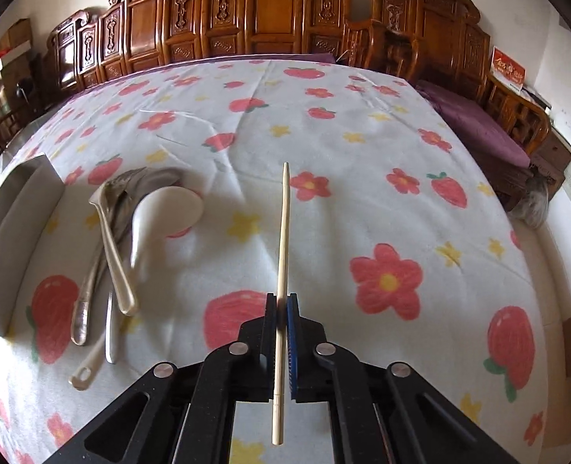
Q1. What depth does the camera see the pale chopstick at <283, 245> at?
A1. about 14.7 centimeters

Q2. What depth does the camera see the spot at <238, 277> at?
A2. about 14.6 centimeters

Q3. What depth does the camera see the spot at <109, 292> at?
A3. about 13.3 centimeters

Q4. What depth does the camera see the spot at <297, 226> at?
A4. about 17.1 centimeters

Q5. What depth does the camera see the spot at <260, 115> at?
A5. about 26.8 centimeters

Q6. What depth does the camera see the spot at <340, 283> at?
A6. about 14.6 centimeters

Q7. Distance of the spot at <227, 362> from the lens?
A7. about 6.9 centimeters

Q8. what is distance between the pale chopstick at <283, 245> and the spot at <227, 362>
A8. about 8.7 centimeters

